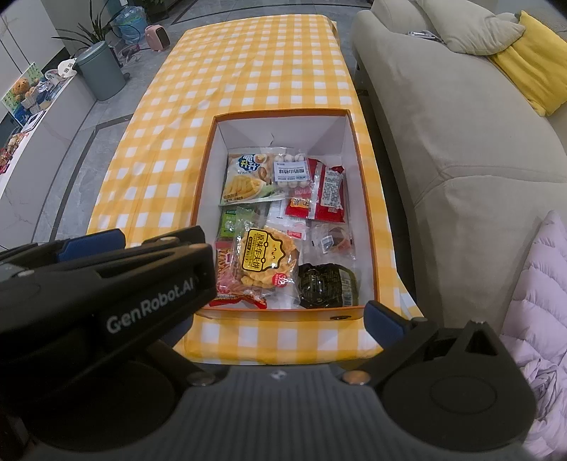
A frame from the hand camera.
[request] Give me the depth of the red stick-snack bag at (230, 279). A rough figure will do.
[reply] It's roughly 34 centimetres from the lens.
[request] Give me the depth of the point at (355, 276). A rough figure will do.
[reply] It's roughly 34 centimetres from the lens.
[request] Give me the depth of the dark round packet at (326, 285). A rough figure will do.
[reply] It's roughly 34 centimetres from the lens.
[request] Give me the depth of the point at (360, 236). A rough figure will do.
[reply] It's roughly 33 centimetres from the lens.
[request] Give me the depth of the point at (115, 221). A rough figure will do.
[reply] It's roughly 44 centimetres from the lens.
